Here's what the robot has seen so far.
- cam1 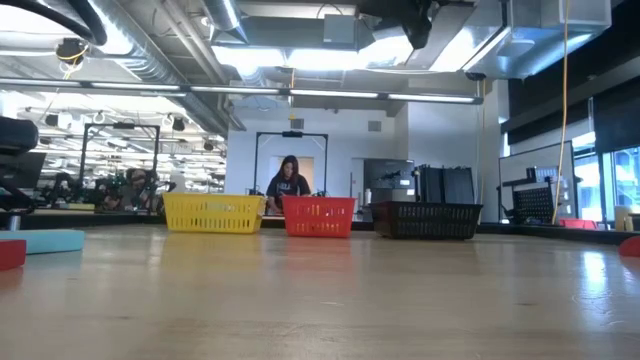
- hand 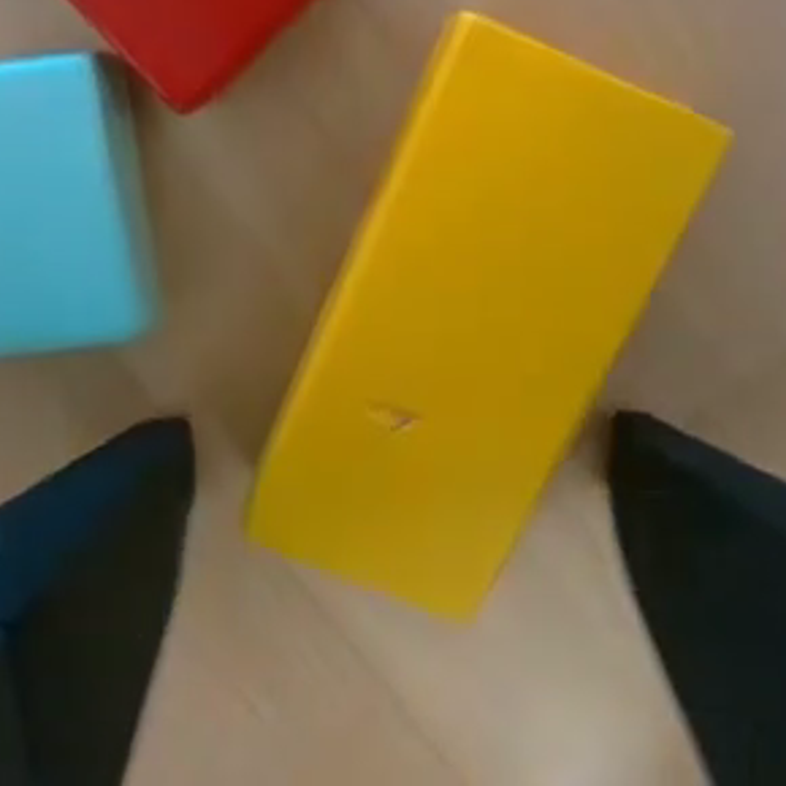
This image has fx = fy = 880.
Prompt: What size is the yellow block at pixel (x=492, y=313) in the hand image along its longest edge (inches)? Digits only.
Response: 2.5

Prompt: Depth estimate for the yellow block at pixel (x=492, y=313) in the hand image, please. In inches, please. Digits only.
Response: 3.7

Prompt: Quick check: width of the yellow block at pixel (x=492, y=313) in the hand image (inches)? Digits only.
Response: 1.2

